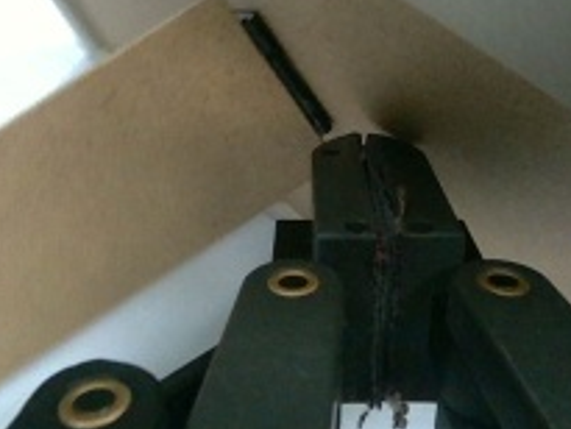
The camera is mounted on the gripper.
<question>Out of the surface at (135,71) and the surface at (438,282), which one is the farther away?</question>
<answer>the surface at (135,71)</answer>
<question>How far is the surface at (527,332) from where the picture was taken? (Unit: centimeters) No need to be exact.</question>
<answer>6 cm</answer>
<question>Give me the depth of the surface at (293,335). (Unit: centimeters) No need to be exact.</question>
<answer>6 cm</answer>
<question>Distance between the surface at (527,332) and the surface at (135,71) please
(Unit: centimeters) No need to be exact.</question>
<answer>10 cm</answer>
<question>Determine whether the surface at (438,310) or the surface at (330,352) is closer to the camera.</question>
<answer>the surface at (330,352)</answer>
<question>How far is the surface at (483,416) from the surface at (330,352)? (Unit: centimeters) No need to be exact.</question>
<answer>2 cm</answer>
